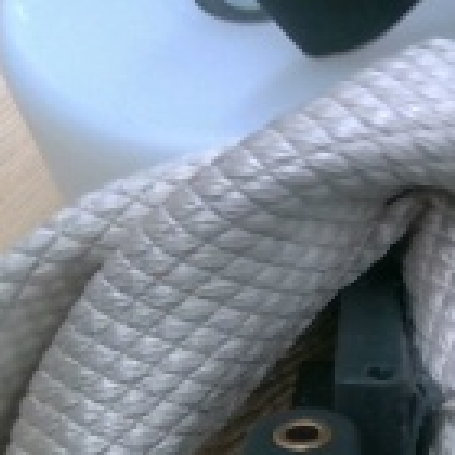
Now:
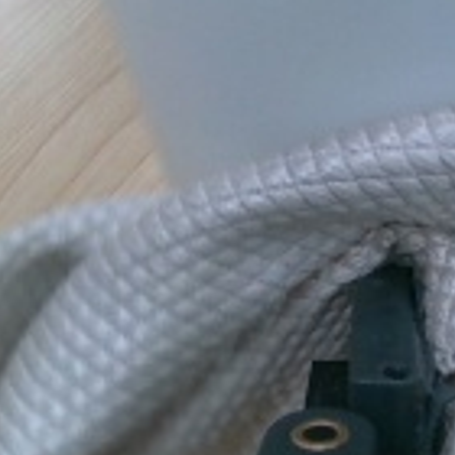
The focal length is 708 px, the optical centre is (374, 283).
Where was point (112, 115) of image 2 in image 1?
hidden
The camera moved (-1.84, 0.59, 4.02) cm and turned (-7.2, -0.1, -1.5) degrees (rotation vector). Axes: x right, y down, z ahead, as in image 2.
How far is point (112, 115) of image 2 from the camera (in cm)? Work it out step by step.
Match in image 1: hidden, so can't triangulate
Estimated depth ≈ 18.6 cm
